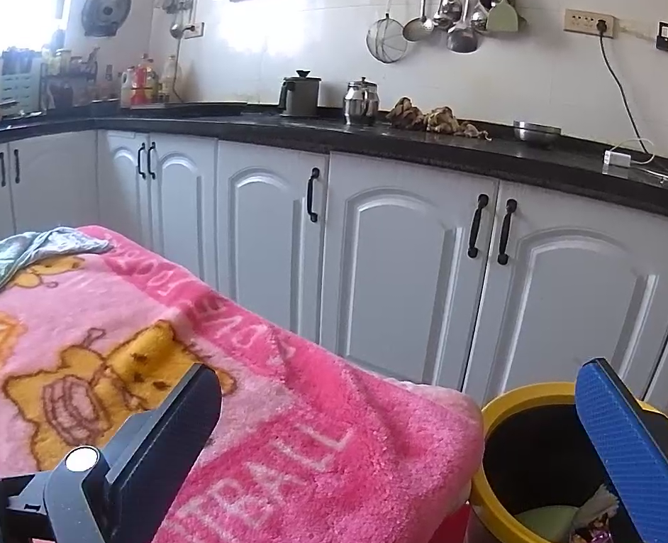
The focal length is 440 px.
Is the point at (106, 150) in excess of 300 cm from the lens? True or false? False.
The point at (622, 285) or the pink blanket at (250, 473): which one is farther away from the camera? The point at (622, 285).
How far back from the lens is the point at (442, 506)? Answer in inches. 10.7 in.
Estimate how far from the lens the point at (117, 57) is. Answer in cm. 199.1 cm.
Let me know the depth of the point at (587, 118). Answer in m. 1.068 m.
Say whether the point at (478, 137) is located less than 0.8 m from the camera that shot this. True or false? False.
